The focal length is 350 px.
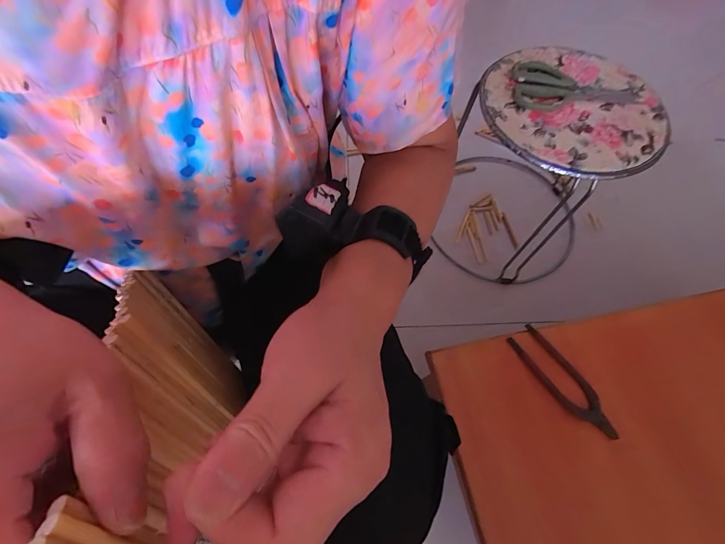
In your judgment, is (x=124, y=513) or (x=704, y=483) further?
(x=704, y=483)

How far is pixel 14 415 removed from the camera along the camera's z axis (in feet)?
0.378

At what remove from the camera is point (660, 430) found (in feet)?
1.437

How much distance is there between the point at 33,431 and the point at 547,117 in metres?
0.648

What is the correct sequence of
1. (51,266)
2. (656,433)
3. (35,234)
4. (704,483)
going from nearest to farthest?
(35,234), (51,266), (704,483), (656,433)

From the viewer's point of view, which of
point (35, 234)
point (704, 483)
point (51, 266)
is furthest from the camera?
point (704, 483)

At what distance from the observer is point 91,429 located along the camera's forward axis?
0.125 meters

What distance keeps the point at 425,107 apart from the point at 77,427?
0.260 metres

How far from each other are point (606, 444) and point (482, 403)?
15.4cm

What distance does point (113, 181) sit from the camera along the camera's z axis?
19.3 centimetres

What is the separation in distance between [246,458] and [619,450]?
46.8 cm

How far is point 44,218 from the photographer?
0.193 meters

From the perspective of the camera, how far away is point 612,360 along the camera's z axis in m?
0.488

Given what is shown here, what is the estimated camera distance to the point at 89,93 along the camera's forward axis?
15.3 centimetres

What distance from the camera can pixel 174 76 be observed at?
0.549 ft

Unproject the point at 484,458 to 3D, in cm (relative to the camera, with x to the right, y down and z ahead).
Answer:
(13.6, 20.8, 38.9)

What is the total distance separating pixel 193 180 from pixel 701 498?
0.591 meters

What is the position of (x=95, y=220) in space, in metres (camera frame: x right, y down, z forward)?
(-0.162, -0.032, 0.213)

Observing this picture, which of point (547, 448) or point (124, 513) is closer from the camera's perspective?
point (124, 513)

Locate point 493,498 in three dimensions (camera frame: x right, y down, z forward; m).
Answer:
(0.141, 0.243, 0.376)

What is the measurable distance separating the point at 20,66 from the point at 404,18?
0.184 metres

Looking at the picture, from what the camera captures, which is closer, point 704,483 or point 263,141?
point 263,141

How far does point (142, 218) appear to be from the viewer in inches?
8.59
